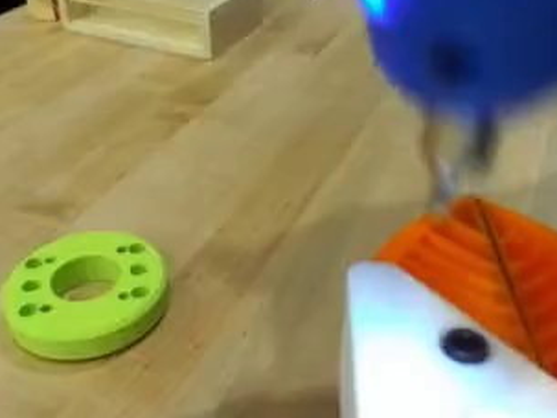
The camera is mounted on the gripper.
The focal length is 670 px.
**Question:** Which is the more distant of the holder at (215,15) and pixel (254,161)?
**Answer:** the holder at (215,15)

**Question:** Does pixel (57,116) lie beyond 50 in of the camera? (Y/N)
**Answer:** N

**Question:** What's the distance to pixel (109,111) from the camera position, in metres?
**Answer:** 0.582 m

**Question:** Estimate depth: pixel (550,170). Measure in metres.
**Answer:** 0.507 m

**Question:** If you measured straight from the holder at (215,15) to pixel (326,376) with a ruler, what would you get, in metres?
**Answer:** 0.415 m

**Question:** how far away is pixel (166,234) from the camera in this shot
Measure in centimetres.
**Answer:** 44.7 cm

